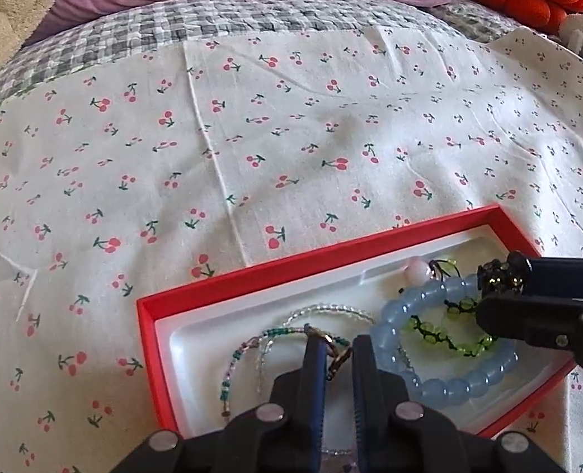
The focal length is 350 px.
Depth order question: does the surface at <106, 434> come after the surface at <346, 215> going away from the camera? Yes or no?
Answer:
no
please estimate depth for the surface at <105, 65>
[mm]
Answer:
255mm
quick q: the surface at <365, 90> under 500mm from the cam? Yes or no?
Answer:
yes
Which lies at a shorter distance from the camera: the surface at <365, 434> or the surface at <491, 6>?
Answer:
the surface at <365, 434>
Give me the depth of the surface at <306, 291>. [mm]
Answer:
139mm
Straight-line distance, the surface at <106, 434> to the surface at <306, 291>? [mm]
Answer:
114mm
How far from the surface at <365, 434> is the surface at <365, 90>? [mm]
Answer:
316mm
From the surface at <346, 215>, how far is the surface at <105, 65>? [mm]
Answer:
256mm
